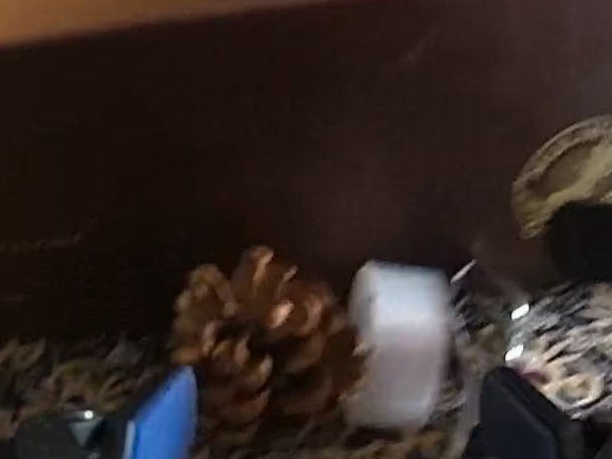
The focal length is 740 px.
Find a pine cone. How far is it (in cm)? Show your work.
Position in the image: (265, 335)
Opposite edges: (222, 271), (308, 421)
Apparent span = sqrt((308 - 222)^2 + (421 - 271)^2) = 173 px
Physical span: about 4.7 cm
Depth = focal length * physical span / apparent span = 740 * 4.7 / 173 = 20.1 cm
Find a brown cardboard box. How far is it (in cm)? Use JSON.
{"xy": [44, 106], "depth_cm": 17.4}
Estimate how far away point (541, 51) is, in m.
0.20
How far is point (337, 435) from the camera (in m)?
0.21
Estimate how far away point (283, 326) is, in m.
0.19
